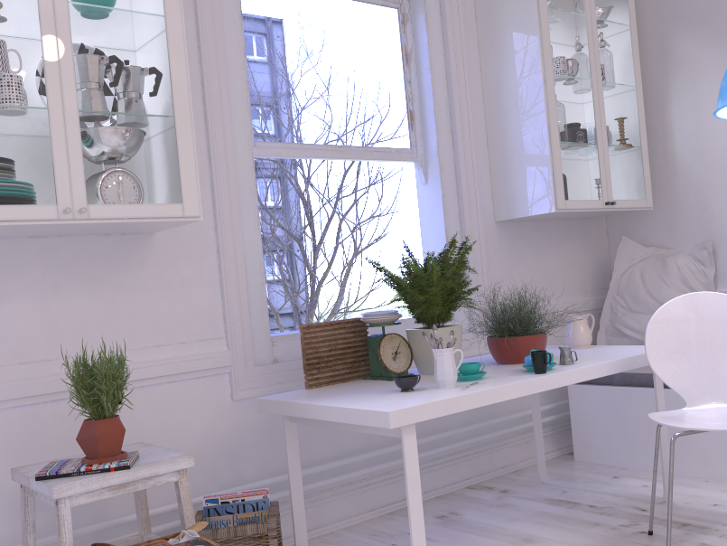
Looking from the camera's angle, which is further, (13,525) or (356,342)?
(356,342)

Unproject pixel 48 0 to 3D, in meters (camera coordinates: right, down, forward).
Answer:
(-0.91, -0.79, 2.37)

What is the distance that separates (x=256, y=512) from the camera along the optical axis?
8.81 feet

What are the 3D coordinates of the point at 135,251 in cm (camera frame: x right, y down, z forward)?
(-81, -7, 288)

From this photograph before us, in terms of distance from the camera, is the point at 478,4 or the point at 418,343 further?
the point at 478,4

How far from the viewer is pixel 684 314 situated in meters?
2.80

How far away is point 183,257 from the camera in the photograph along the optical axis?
2.99 meters

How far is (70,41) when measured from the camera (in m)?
2.40

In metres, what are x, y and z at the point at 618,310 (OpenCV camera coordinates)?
(1.37, 0.20, 4.26)

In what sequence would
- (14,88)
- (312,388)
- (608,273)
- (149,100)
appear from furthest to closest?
(608,273) → (312,388) → (149,100) → (14,88)

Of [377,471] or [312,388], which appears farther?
[377,471]

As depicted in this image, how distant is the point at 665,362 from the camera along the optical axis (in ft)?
9.07

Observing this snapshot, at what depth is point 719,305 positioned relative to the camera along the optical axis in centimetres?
279

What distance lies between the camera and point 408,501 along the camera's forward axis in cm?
231

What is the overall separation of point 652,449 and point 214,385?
2011 mm

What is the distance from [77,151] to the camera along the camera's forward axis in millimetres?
2386

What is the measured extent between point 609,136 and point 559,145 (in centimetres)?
41

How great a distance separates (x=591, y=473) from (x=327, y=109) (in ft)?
6.82

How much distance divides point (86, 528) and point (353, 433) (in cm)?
116

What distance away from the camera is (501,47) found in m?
3.92

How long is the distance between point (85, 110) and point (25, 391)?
3.01 ft

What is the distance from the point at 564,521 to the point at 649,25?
274 centimetres

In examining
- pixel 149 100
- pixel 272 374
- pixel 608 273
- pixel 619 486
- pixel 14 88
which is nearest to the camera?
pixel 14 88
